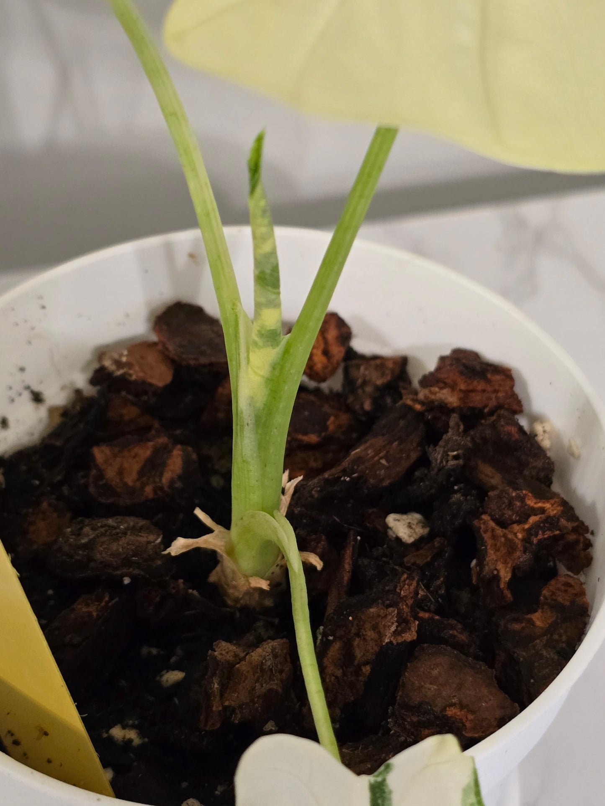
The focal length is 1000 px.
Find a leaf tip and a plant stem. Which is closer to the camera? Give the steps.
Leaf tip: pixel (256, 160), depth ≈ 16.7 cm
Plant stem: pixel (314, 317), depth ≈ 20.4 cm
Depths: 16.7 < 20.4
Closer to the camera: leaf tip
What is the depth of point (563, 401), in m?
0.263
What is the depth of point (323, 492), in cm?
26.1
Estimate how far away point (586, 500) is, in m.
0.253
